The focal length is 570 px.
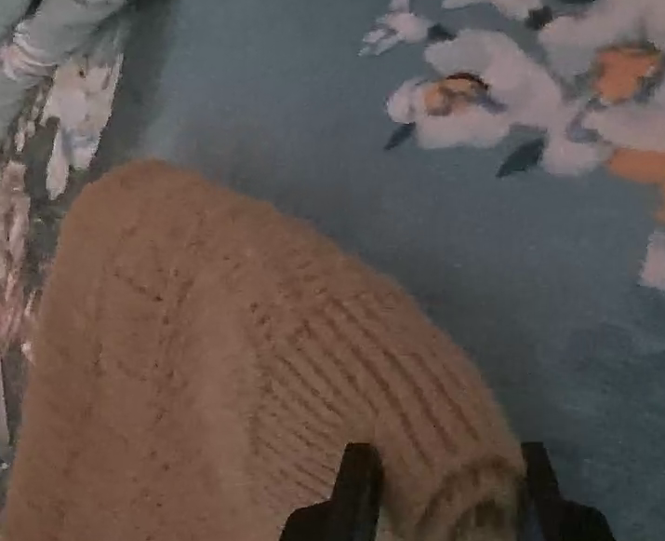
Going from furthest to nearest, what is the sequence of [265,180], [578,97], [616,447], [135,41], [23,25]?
[23,25] > [135,41] > [265,180] > [578,97] > [616,447]

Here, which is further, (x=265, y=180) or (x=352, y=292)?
(x=265, y=180)

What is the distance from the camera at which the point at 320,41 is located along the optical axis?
237 millimetres

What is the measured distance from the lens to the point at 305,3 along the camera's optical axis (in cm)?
24.9

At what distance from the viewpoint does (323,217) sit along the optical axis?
0.219 meters

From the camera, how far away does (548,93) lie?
158 mm

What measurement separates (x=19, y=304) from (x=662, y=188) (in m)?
0.574

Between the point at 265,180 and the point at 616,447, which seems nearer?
the point at 616,447

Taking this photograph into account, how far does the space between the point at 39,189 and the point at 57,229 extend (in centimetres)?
8.6

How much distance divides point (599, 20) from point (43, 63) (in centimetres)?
55.1

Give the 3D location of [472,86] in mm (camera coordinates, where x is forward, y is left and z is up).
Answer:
(179, -44, 61)

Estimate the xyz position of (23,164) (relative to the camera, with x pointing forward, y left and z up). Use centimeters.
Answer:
(57.4, 35.3, 12.3)

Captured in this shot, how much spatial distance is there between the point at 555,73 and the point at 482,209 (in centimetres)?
4.9

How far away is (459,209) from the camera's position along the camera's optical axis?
176 mm

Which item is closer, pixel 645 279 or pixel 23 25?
pixel 645 279

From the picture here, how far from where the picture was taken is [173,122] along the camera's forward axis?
1.055 feet

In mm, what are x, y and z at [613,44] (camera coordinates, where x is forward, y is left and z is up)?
(143, -79, 68)

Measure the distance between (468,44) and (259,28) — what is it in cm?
13.1

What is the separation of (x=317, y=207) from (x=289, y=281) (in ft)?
0.239

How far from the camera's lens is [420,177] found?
0.189 m

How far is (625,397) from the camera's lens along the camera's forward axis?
130 millimetres

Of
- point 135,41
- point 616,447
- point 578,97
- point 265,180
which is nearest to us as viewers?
point 616,447

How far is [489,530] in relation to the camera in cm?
10.8
